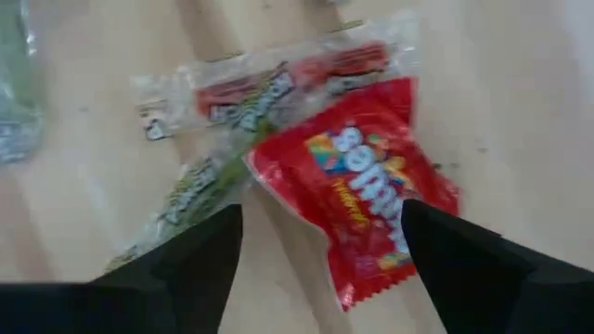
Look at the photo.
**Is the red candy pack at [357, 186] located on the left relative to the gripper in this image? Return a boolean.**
False

